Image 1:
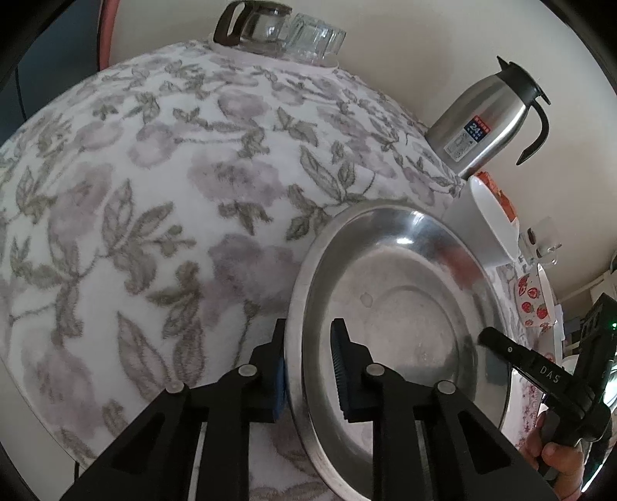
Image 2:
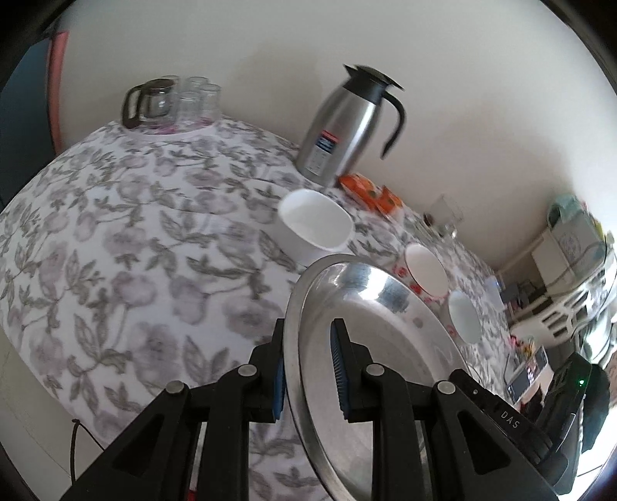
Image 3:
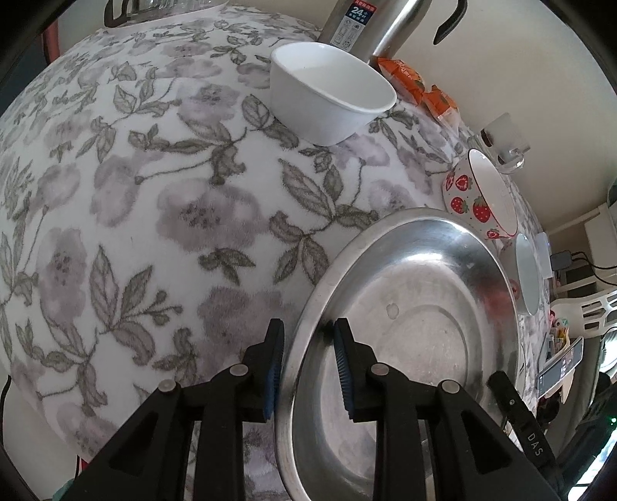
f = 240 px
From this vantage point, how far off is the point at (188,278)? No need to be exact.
5 inches.
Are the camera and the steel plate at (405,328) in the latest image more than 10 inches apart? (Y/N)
N.
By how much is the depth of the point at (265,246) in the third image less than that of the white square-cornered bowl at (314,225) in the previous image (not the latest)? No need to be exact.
9 inches.
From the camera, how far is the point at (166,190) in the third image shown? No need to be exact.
6 inches.
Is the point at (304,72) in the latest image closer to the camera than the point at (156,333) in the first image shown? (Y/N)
N.
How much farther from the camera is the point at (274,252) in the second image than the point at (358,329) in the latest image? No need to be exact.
8 inches.
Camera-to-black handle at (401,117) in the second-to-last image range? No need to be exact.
14 inches.
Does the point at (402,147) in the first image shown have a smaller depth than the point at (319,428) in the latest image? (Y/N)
N.
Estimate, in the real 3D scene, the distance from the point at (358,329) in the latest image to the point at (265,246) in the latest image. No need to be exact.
3 inches.
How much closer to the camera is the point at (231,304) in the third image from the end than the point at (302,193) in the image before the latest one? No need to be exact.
9 inches.
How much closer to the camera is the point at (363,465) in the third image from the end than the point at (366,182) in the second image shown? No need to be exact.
15 inches.
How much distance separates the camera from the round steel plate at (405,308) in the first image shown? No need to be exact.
7 inches.
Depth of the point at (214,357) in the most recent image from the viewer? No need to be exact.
5 inches.
